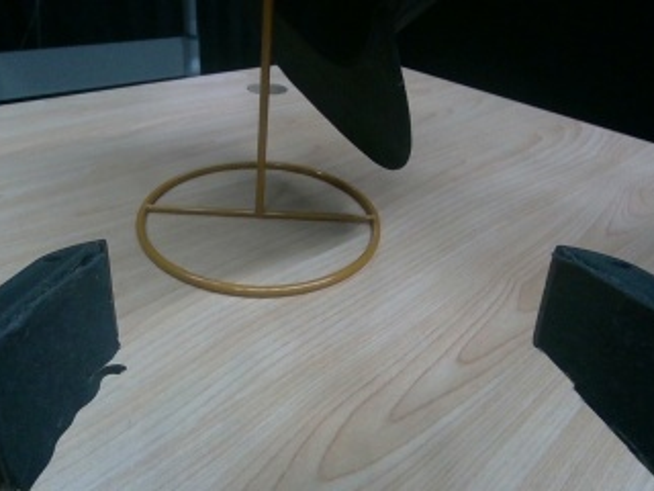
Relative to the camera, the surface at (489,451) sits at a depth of 17.4 centimetres.
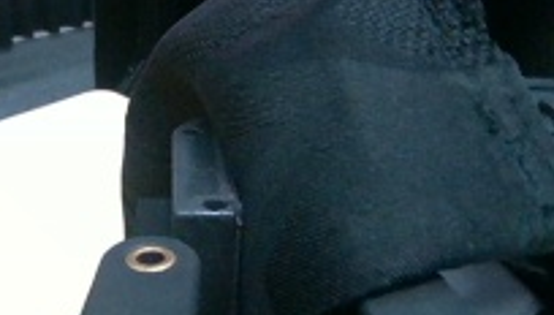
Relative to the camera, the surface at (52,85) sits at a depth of 206.4 centimetres.
